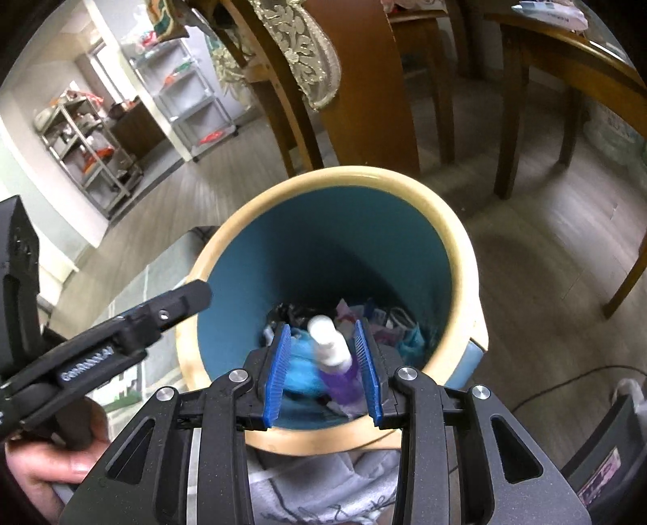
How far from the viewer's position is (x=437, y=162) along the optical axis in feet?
1.942

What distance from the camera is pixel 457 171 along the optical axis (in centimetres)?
55.1

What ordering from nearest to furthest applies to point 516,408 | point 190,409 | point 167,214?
point 190,409 < point 516,408 < point 167,214

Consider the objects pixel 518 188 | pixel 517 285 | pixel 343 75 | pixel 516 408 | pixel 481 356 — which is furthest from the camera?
pixel 518 188

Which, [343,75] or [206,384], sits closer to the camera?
[206,384]

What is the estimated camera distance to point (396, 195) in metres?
0.216

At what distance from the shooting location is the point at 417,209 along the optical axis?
200mm

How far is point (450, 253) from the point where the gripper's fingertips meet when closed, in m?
0.104

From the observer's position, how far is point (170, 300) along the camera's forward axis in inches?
4.43

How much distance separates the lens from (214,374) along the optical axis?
18.4 centimetres

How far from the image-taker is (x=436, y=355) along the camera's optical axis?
0.123 meters

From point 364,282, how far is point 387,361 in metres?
0.291

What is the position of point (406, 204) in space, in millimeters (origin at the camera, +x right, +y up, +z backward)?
(73, 56, -210)

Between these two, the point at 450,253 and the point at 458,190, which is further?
the point at 458,190

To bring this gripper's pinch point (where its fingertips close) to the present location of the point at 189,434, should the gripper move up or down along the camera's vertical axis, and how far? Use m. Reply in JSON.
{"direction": "down", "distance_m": 0.018}

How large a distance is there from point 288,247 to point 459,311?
225 millimetres

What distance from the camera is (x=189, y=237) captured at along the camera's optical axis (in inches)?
13.70

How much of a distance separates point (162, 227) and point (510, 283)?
1.264 metres

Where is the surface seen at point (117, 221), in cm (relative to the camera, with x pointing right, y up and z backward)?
(-169.0, 36.9, -149.1)

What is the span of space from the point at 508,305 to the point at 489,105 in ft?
2.942

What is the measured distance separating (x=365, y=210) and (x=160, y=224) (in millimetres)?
1130

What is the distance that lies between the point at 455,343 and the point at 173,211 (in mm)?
1239

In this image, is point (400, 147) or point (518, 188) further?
point (518, 188)

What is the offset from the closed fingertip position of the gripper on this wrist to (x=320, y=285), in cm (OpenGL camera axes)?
(-0.8, 0.9, -23.9)

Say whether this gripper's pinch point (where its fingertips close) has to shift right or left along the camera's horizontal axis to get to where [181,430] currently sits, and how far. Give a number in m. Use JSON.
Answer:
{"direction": "left", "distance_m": 0.046}

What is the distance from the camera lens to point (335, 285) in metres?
0.375

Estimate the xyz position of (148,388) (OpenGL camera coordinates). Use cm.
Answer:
(-20.7, -14.3, -21.2)
